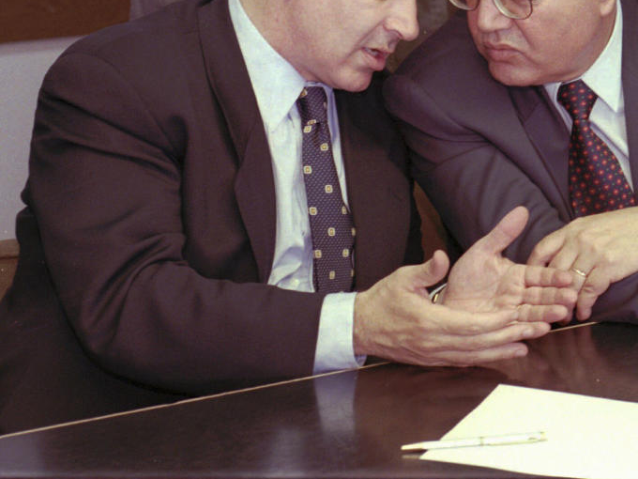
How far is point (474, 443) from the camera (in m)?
3.061
